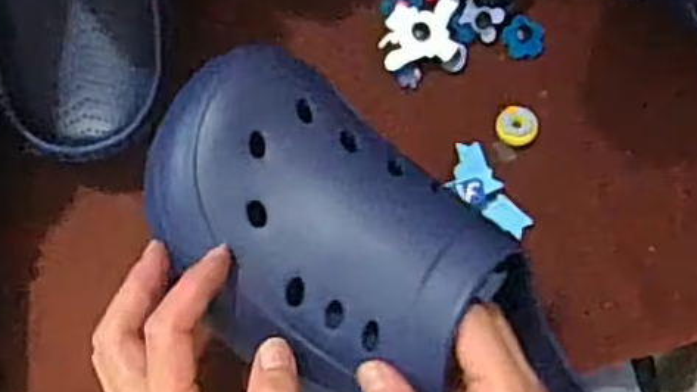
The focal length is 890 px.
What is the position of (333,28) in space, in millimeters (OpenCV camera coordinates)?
(-8, -98, 527)

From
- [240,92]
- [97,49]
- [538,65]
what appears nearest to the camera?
[240,92]

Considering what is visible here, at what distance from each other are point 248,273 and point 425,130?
172 millimetres

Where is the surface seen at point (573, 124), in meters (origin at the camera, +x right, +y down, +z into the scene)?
(0.135, -0.043, 0.525)

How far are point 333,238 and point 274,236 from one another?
0.087 ft

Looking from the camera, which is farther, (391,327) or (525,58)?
(525,58)

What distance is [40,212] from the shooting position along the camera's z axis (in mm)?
504

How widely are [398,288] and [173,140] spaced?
0.123 m

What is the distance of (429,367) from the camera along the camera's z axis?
0.373 m

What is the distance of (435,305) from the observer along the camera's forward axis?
370 millimetres

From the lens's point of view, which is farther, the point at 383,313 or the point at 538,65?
the point at 538,65

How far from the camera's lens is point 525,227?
512mm

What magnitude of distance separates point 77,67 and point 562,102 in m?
0.275

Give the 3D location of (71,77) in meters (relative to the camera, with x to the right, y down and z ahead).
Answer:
(-0.145, -0.062, 0.484)

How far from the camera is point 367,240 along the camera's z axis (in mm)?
386

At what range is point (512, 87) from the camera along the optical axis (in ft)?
1.749

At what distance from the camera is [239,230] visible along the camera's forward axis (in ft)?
1.301

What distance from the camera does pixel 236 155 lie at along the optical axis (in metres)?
0.401

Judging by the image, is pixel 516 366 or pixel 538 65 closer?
pixel 516 366

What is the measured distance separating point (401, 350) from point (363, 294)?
2.9 cm

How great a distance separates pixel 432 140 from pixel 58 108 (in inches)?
8.11

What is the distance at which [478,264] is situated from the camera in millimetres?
374

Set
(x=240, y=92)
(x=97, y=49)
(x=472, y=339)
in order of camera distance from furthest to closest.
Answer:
(x=97, y=49) > (x=240, y=92) > (x=472, y=339)
